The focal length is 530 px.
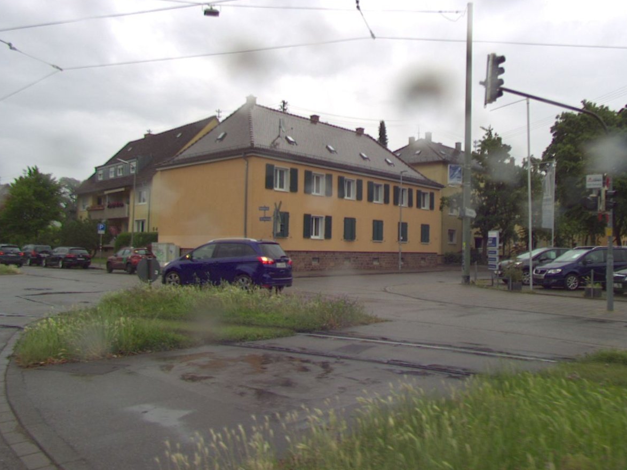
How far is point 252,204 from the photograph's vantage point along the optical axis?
3028 centimetres

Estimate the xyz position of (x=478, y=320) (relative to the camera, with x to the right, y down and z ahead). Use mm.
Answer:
(3584, 1796, 11364)

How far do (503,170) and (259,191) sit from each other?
23.8 metres

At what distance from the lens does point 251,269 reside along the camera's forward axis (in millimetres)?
15612

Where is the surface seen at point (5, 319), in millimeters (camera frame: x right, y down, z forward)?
(-5819, 1553, 10457)

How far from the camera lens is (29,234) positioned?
186 feet

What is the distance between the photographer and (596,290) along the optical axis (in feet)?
55.1

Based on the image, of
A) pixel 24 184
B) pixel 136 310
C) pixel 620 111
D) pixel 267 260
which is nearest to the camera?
pixel 136 310

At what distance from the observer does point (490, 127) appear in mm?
47719

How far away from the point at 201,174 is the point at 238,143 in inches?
125

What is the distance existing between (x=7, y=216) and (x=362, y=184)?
38.5 metres

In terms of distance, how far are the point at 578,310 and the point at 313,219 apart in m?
21.8

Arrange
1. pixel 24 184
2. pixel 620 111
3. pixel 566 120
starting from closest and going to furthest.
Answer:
pixel 566 120, pixel 620 111, pixel 24 184

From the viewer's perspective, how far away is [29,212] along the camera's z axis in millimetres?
57445

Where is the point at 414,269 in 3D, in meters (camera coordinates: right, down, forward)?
(7.92, 2.62, 41.29)

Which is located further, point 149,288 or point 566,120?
point 566,120

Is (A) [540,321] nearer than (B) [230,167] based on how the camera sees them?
Yes

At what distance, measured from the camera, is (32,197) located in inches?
2222

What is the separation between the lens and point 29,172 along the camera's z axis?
187 feet

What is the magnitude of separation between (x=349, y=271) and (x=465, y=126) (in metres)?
15.5

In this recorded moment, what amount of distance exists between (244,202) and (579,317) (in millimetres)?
21119

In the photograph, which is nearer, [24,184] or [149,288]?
[149,288]

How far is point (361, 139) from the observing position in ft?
144
